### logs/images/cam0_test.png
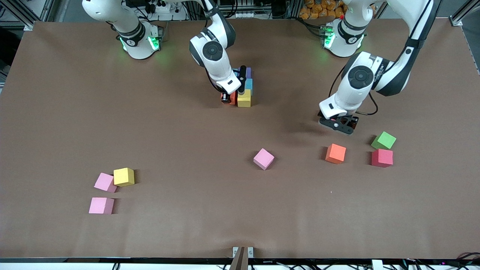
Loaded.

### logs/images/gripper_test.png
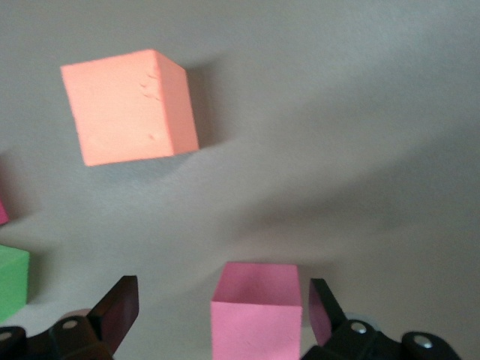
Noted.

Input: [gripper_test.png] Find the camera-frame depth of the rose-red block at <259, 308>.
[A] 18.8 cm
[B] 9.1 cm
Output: [A] 18.8 cm
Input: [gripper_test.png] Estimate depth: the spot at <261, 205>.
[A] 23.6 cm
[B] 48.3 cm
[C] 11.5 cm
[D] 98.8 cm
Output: [A] 23.6 cm
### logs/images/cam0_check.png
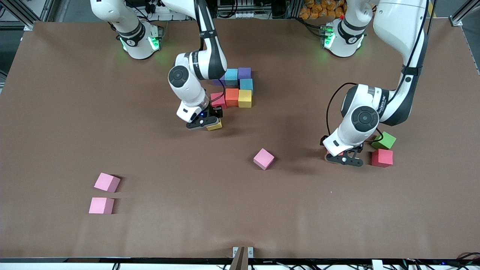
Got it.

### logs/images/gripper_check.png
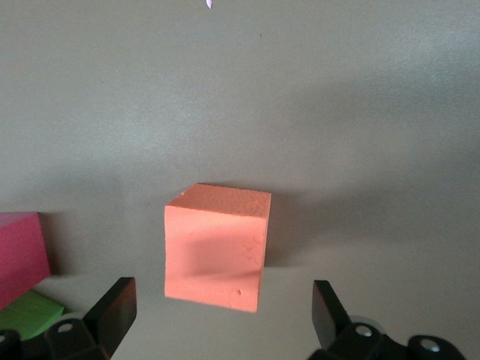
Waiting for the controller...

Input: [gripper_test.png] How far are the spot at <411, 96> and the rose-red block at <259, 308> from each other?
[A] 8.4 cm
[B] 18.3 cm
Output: [B] 18.3 cm
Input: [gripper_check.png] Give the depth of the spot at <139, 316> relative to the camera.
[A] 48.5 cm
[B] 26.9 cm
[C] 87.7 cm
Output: [B] 26.9 cm
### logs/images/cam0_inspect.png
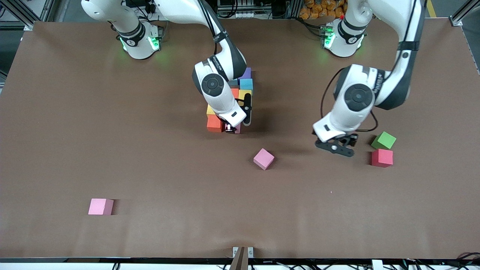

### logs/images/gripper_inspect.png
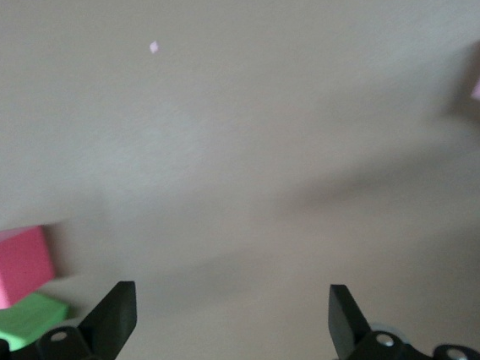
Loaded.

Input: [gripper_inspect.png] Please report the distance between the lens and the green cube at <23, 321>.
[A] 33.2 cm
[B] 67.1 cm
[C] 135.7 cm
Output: [A] 33.2 cm
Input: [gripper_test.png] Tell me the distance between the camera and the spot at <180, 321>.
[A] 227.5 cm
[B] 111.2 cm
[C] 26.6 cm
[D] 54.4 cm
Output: [C] 26.6 cm
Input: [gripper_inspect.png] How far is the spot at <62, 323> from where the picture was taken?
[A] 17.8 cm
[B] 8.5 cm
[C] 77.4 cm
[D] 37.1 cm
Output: [D] 37.1 cm
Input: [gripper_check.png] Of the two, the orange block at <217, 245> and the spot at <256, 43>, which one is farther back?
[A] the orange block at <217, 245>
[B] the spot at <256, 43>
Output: [B] the spot at <256, 43>
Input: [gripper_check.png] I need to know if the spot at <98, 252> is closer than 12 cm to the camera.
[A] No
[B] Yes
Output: [A] No
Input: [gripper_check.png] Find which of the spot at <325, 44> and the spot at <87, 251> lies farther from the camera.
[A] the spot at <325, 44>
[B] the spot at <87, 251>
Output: [B] the spot at <87, 251>
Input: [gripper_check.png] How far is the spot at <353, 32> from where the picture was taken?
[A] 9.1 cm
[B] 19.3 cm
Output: [B] 19.3 cm
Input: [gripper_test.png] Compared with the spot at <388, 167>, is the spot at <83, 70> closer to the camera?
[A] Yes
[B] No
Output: [A] Yes
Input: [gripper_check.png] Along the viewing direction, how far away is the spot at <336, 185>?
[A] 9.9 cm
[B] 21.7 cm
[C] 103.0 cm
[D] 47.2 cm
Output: [B] 21.7 cm
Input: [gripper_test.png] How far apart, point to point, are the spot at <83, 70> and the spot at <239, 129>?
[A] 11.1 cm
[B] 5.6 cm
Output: [A] 11.1 cm
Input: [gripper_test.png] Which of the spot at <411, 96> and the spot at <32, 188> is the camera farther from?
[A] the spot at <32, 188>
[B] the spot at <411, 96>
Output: [A] the spot at <32, 188>
